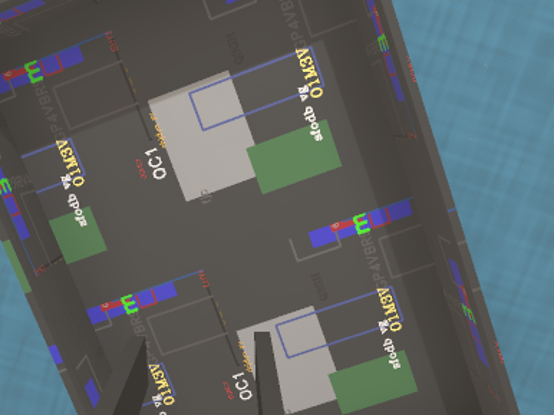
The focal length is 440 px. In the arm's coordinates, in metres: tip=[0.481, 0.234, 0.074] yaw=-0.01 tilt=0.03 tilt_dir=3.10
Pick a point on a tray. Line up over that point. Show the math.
Tray: at (234, 206)
Going straight down, the gripper lands at: (224, 236)
Gap right in the picture ≈ 0.006 m
Gap up in the picture ≈ 0.016 m
Picture right, in the arm's axes = (cos(yaw), sin(yaw)) = (cos(-0.01), sin(-0.01)) = (1.000, -0.010)
Picture up, in the arm's axes = (-sin(yaw), cos(yaw)) = (0.010, 1.000)
Move = gap right * picture right + gap up * picture up = 0.006 * (1.000, -0.010) + 0.016 * (0.010, 1.000) = (0.006, 0.016) m
New position = tip + move = (0.481, 0.234) + (0.006, 0.016) = (0.487, 0.250) m
Length of the move = sqrt(0.006^2 + 0.016^2) = 0.017 m
Already lined up (within 0.02 m)? 0.017 < 0.02, so yes
